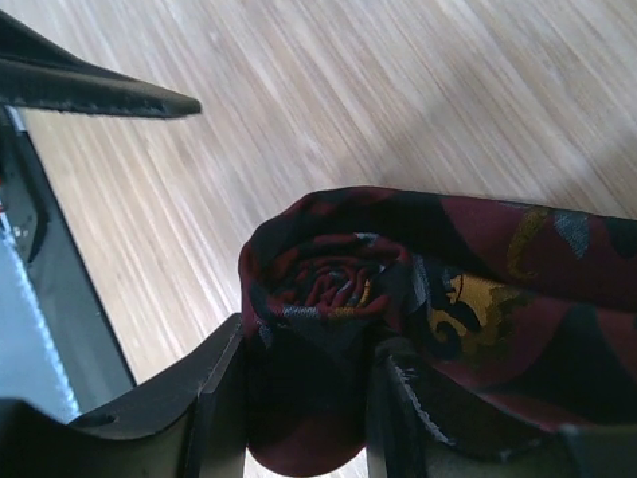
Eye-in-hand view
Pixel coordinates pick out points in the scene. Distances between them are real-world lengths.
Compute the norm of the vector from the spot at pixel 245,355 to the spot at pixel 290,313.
1.8 centimetres
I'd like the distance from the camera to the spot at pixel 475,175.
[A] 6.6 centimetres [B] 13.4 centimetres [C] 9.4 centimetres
[B]
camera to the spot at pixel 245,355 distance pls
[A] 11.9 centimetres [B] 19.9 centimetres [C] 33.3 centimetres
[A]
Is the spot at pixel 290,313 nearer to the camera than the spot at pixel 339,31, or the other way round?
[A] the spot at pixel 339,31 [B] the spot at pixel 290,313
[B]
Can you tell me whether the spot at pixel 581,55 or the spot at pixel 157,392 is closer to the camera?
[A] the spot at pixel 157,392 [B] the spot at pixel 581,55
[A]
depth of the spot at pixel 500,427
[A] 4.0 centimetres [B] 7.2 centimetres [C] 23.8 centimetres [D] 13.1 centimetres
[B]
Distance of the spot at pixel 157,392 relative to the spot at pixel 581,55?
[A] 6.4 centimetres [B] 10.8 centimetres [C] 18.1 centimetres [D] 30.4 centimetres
[B]
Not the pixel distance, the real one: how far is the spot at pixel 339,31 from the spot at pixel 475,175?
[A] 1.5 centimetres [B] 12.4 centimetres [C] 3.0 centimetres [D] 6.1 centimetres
[D]
